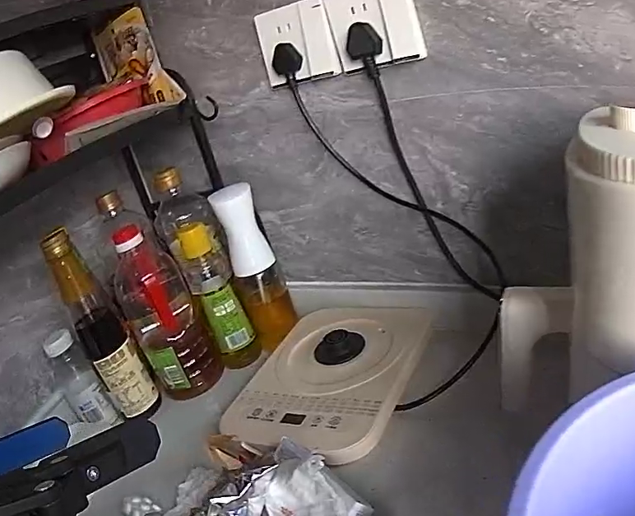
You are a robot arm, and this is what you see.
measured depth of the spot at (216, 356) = 23.8in
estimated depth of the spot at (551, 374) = 15.4in
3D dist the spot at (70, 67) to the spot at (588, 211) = 25.2in
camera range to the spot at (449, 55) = 16.8in
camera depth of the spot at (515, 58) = 15.7in
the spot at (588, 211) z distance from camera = 9.0in
